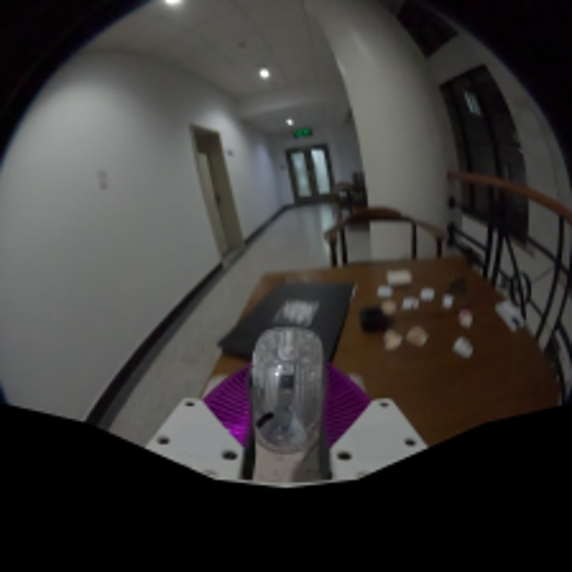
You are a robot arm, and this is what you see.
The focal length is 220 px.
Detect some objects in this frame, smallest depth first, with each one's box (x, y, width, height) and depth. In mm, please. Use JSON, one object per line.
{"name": "small white block", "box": [452, 337, 20, 21], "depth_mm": 308}
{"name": "small black box", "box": [360, 306, 33, 26], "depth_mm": 404}
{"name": "small white block", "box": [421, 289, 13, 12], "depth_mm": 478}
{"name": "black laptop", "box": [220, 283, 135, 80], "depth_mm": 500}
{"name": "small white block", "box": [378, 286, 15, 13], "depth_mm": 526}
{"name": "wooden chair", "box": [324, 207, 123, 61], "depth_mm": 1230}
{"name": "white door", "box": [197, 153, 30, 102], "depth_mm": 3220}

